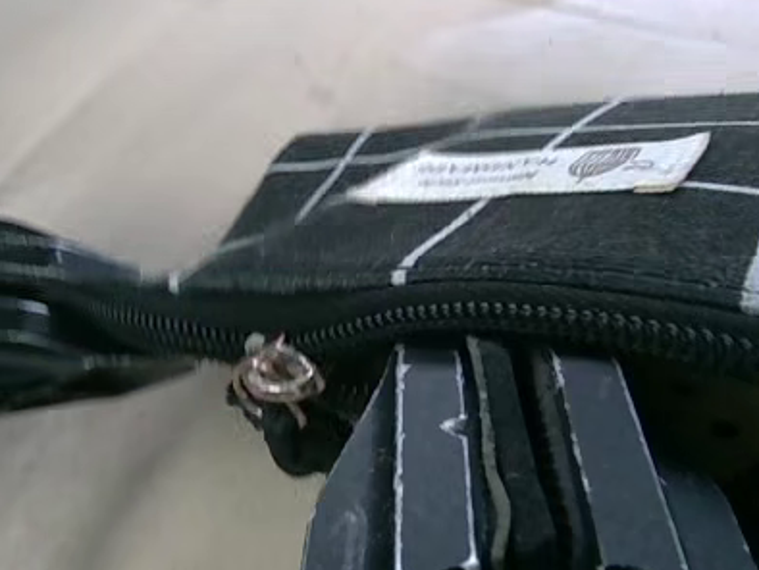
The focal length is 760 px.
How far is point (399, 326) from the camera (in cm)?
8.2
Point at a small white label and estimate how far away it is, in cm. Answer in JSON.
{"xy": [613, 168], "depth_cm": 10.2}
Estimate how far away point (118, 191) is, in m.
0.244
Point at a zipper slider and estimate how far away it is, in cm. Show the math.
Location: (274, 372)
Endpoints: (256, 422), (293, 348)
Span in the image = √((293 - 256)² + (422 - 348)²) = 83 px
True span ≈ 1.0 cm
Distance = focal length · true span / span in the image = 760 · 1.0 / 83 = 9.2 cm
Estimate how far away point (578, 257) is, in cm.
7.8
